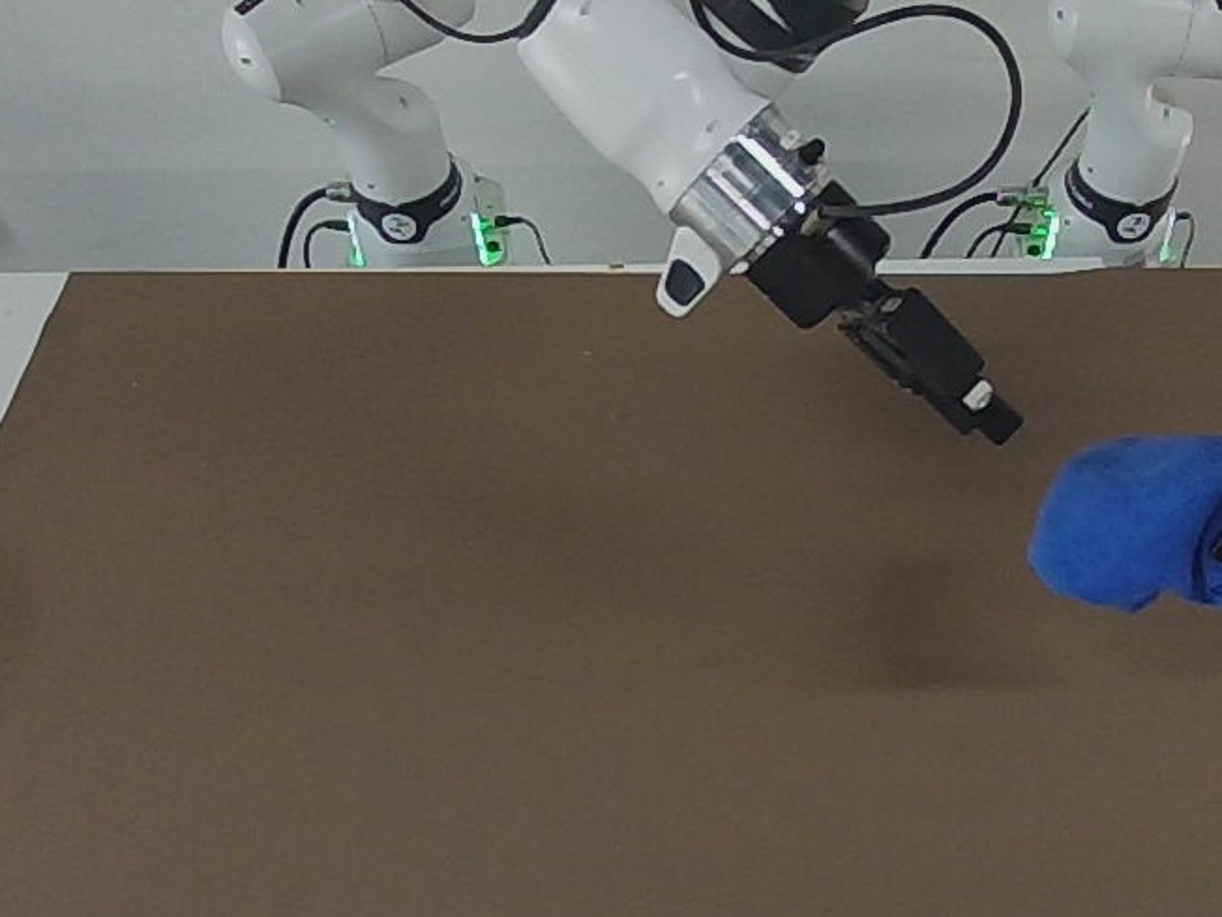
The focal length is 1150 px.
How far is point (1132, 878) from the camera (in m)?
0.874
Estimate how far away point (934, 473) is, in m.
1.090
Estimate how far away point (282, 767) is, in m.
0.907
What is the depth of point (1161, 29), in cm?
111.8
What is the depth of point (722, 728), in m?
0.937
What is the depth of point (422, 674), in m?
0.961
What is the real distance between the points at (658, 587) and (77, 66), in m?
1.347
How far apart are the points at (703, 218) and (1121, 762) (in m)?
0.571
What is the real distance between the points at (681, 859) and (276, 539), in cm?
47.2
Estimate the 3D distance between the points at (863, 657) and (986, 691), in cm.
10.7
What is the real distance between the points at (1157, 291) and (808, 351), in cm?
38.4
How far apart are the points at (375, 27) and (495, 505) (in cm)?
47.3
